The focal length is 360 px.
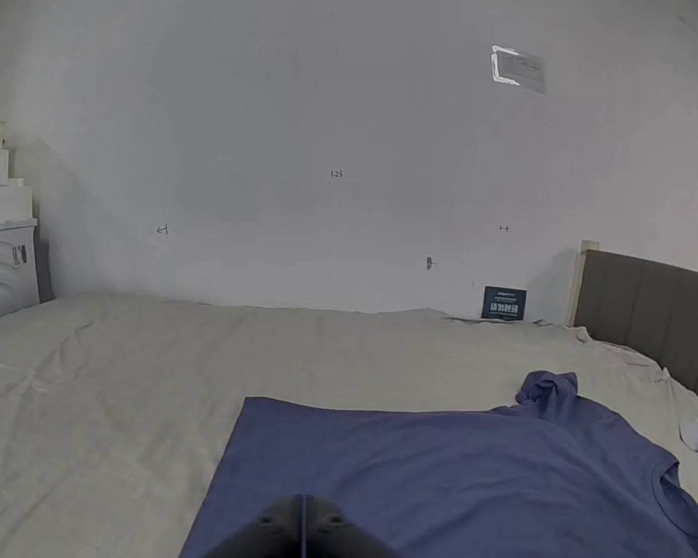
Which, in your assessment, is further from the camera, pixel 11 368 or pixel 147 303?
pixel 147 303

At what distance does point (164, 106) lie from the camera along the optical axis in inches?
44.91

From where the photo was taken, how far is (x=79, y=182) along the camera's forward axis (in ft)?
3.843

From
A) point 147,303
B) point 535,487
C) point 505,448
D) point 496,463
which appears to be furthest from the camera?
point 147,303

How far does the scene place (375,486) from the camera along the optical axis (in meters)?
0.345

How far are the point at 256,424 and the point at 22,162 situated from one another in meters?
1.750

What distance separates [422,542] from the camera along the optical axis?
0.883 ft

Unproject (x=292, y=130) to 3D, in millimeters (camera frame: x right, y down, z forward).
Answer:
(-182, -520, 1167)

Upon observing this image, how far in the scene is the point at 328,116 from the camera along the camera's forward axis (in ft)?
3.809

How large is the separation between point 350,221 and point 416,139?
1.215 feet

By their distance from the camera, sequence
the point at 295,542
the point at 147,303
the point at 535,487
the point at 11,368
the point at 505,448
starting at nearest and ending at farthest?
the point at 295,542, the point at 535,487, the point at 505,448, the point at 11,368, the point at 147,303

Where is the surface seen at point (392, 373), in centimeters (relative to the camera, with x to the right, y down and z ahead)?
(8.4, 17.7, 65.5)

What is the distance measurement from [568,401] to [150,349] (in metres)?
0.821

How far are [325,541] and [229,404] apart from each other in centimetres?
46.5

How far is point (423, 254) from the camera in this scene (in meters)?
1.228

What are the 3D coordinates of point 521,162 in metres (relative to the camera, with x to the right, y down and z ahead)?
(0.631, -0.441, 1.183)

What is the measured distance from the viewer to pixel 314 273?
1.230m

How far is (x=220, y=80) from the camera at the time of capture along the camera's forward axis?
3.716 ft

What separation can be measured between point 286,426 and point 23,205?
1.493 meters

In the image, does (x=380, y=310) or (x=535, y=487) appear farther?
(x=380, y=310)

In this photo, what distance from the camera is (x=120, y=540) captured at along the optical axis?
0.695 feet

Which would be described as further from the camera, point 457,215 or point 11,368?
point 457,215

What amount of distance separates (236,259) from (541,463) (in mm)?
1110
